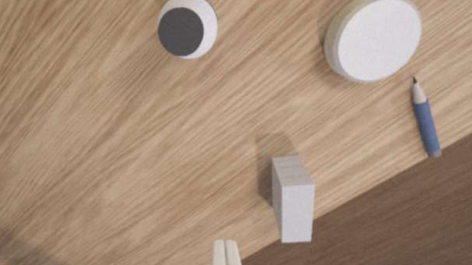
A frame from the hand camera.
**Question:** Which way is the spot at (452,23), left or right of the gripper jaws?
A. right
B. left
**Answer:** A

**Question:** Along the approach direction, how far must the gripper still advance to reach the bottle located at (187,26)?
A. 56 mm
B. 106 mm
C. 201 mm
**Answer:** B

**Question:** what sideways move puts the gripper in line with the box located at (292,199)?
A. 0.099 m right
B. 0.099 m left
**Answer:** A

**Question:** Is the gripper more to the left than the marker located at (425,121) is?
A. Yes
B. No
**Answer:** A

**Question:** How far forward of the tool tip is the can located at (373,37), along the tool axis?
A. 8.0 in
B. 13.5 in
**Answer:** A

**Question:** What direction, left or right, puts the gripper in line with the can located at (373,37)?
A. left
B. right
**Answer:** B

